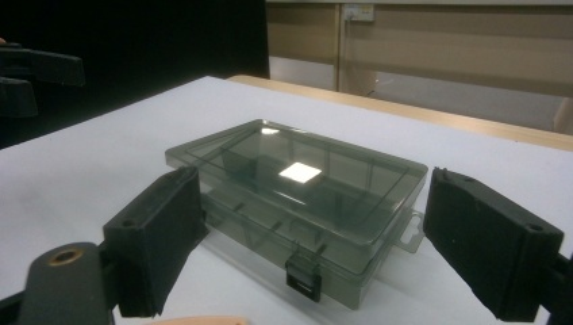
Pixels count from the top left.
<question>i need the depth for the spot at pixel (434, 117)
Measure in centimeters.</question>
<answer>It's about 48.6 centimeters away.</answer>
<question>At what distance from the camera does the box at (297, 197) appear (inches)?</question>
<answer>Its depth is about 10.8 inches.</answer>
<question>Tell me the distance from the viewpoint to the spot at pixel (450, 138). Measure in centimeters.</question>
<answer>38.3 centimeters from the camera.</answer>
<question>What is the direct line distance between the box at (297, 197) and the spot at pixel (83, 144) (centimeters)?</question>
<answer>They're about 33.9 centimeters apart.</answer>
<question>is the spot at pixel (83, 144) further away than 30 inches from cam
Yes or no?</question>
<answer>No</answer>
